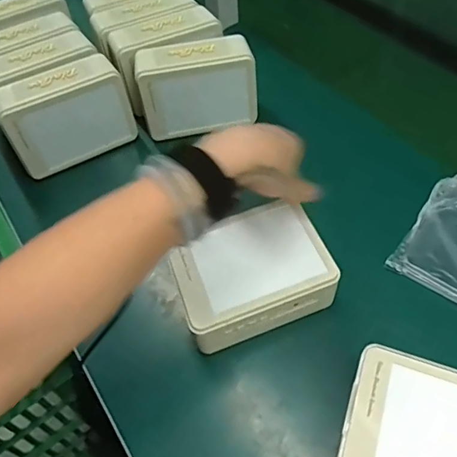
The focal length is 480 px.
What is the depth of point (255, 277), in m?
0.415
